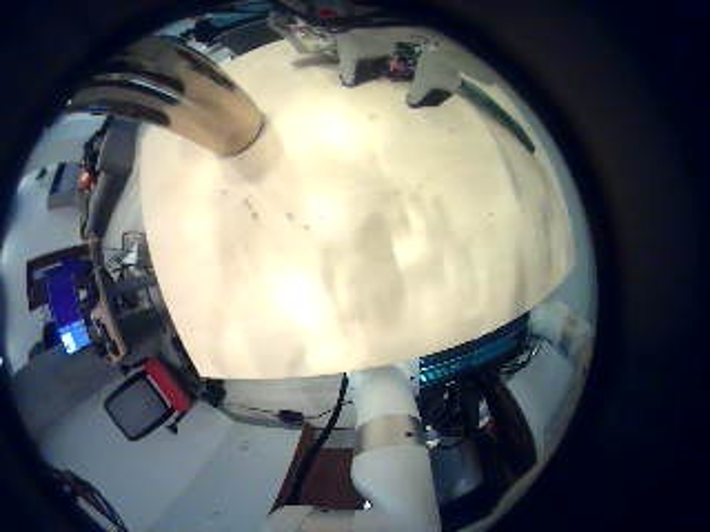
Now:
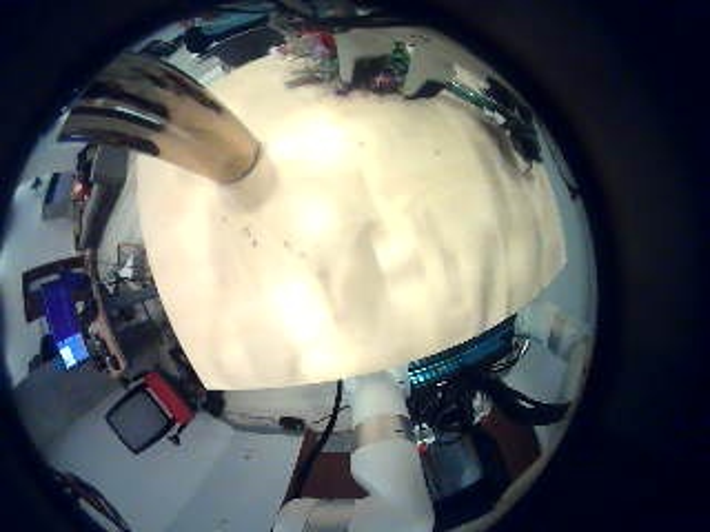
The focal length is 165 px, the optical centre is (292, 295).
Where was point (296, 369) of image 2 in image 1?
[298, 359]
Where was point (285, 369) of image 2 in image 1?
[286, 358]
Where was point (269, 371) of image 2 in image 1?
[267, 359]
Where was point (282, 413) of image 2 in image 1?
[282, 406]
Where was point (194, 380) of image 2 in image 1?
[191, 367]
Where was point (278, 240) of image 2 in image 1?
[282, 213]
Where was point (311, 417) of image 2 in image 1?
[312, 412]
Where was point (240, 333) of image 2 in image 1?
[238, 317]
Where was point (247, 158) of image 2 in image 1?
[251, 129]
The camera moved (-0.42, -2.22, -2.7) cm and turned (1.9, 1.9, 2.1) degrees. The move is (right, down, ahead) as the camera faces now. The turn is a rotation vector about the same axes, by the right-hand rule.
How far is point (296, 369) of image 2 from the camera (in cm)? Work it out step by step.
Match in image 1: (298, 359)
Lens distortion: small
Corrected for the turn = (298, 359) rotated by (-1.9, -1.9, -2.1) degrees = (295, 365)
Disparity in y = 365 - 369 = -4 px, too small to triangulate
Depth by eye ~ 29.3 cm
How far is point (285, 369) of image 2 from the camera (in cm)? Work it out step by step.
Match in image 1: (286, 358)
Lens distortion: small
Corrected for the turn = (286, 358) rotated by (-1.9, -1.9, -2.1) degrees = (283, 365)
Disparity in y = 365 - 369 = -4 px, too small to triangulate
Depth by eye ~ 29.9 cm
